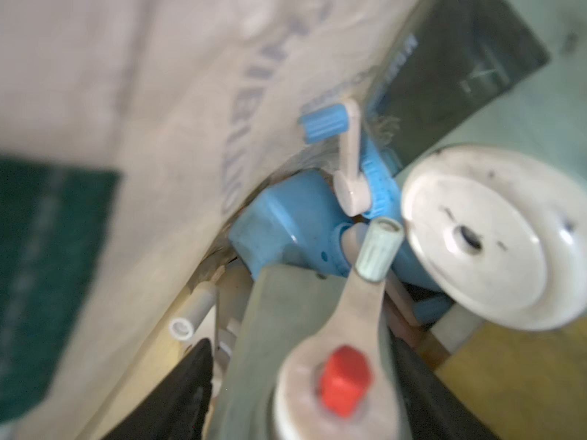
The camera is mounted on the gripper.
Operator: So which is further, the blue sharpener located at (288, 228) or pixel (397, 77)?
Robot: blue sharpener located at (288, 228)
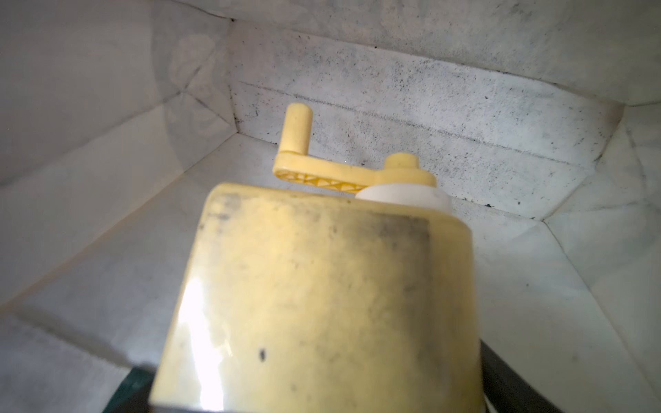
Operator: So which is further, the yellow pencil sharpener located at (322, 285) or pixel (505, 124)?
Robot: pixel (505, 124)
